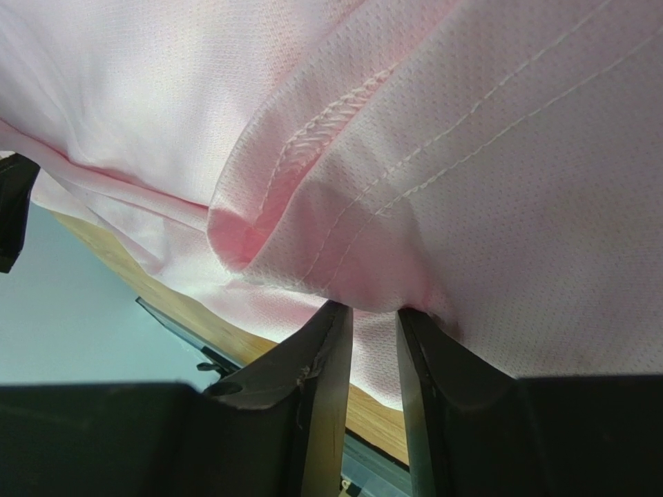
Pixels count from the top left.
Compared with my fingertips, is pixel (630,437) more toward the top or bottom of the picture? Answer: Bottom.
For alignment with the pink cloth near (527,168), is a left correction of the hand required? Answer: No.
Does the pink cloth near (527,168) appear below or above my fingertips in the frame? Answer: Above.
